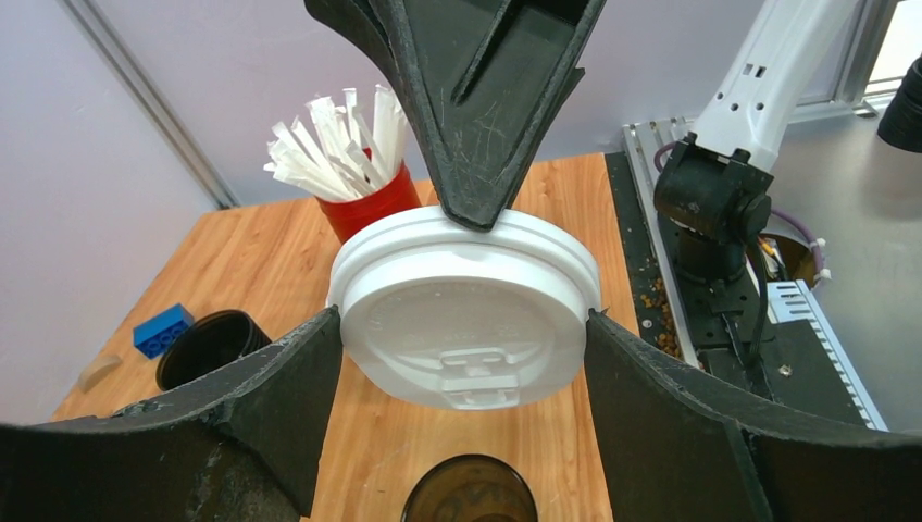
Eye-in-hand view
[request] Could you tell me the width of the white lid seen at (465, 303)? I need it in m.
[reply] 0.076 m
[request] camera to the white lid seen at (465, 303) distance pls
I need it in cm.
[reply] 12.9 cm
